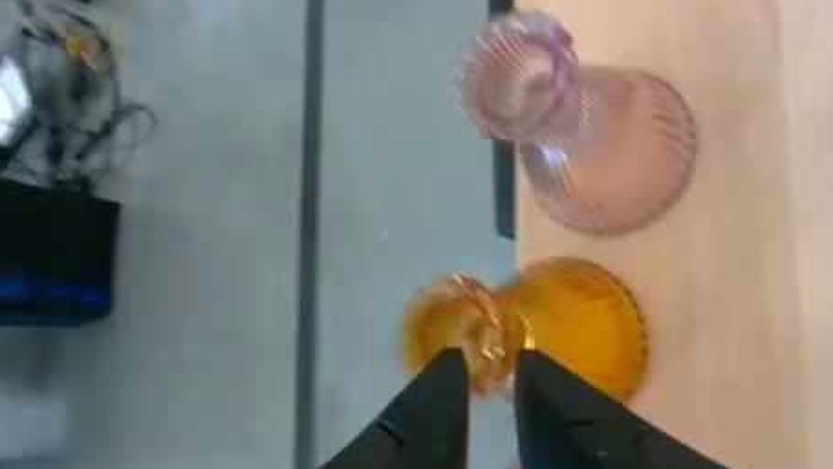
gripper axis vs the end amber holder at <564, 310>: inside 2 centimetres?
no
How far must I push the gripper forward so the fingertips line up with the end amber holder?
9.5 centimetres from the fingertips.
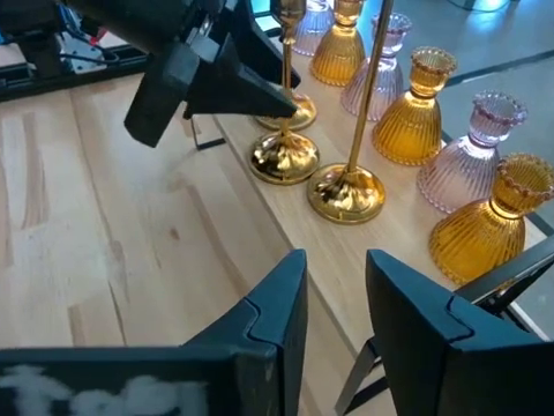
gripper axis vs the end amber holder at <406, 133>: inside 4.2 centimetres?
no
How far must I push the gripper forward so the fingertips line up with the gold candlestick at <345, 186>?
20.2 centimetres from the fingertips.
